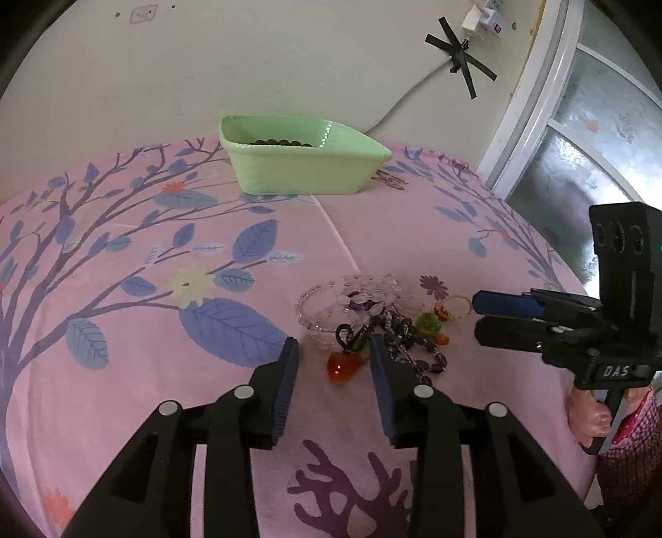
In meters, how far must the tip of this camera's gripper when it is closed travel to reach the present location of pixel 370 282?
0.063

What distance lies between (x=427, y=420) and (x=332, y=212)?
0.196 meters

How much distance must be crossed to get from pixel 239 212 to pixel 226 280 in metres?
0.077

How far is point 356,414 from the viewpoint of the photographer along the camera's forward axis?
11.3cm

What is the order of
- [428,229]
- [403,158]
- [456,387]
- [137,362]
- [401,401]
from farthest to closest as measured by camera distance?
[403,158], [428,229], [456,387], [137,362], [401,401]

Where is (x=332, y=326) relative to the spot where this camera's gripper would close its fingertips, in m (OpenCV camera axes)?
(0.001, -0.009, 0.015)

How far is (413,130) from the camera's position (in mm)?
407

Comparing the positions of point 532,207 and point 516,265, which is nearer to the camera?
point 516,265

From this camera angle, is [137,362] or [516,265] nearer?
[137,362]

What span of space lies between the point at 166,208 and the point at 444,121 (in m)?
0.512

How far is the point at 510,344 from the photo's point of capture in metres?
0.114

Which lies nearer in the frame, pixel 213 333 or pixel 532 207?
pixel 213 333

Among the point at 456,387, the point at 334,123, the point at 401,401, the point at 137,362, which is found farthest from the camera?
the point at 334,123

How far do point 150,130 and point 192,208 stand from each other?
0.192m

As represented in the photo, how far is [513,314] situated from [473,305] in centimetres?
3.5

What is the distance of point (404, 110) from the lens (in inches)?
14.36

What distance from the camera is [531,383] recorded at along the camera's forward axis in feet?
0.478

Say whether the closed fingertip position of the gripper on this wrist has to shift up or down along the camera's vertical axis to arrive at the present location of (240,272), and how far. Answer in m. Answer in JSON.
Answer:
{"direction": "up", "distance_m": 0.041}

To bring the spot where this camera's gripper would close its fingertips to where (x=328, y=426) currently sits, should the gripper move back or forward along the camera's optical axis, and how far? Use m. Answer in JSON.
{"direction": "back", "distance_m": 0.024}

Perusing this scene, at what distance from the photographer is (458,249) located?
0.241 metres

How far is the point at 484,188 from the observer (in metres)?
0.475

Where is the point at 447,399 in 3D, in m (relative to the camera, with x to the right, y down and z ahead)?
(0.039, 0.039, 0.072)

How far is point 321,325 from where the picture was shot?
14.4 centimetres

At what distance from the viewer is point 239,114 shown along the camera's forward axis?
0.278m

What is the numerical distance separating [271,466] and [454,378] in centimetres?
11.7

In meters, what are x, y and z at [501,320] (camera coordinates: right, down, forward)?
(0.095, 0.021, 0.118)

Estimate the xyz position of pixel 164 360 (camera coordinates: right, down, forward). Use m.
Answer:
(-0.085, 0.040, 0.105)
